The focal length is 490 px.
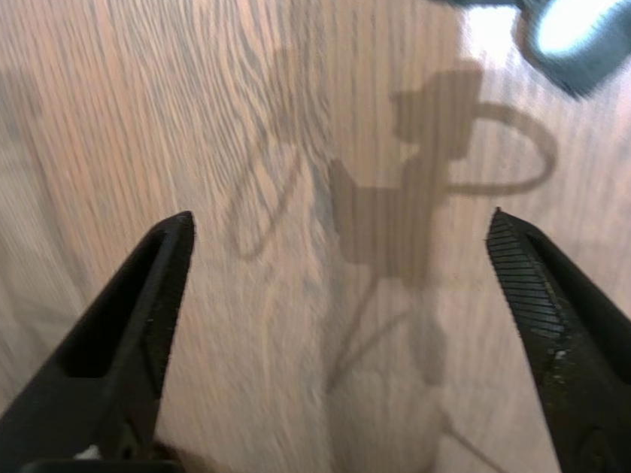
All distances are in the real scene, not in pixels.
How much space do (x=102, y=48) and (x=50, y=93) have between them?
0.06 meters

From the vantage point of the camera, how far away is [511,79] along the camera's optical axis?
0.26 meters

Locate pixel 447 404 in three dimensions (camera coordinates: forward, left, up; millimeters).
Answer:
(378, -102, -131)

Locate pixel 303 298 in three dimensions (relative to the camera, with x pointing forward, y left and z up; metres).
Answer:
(0.366, 0.011, -0.046)

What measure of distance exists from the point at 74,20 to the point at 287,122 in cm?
15.5

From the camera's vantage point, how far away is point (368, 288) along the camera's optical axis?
0.35 meters

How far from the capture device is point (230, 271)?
1.220ft

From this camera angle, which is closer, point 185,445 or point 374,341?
point 374,341

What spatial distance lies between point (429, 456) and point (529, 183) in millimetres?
255

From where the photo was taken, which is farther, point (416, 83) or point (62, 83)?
point (62, 83)

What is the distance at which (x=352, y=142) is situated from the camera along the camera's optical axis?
30.1cm

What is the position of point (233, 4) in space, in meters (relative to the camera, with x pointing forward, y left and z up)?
(0.281, 0.049, 0.135)

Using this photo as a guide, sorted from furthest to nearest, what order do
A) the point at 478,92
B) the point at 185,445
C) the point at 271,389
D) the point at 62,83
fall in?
the point at 185,445, the point at 271,389, the point at 62,83, the point at 478,92

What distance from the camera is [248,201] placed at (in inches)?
13.33

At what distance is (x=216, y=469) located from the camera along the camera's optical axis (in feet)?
1.64

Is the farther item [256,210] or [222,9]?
[256,210]

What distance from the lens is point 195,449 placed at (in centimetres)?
49.3

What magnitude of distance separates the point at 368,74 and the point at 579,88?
0.11 meters

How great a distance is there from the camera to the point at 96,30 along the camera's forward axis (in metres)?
0.31

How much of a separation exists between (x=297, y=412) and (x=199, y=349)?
10.4 centimetres

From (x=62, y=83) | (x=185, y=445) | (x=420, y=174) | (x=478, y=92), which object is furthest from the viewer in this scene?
(x=185, y=445)

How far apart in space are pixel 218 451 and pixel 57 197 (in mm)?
293

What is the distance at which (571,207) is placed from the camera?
0.937 feet
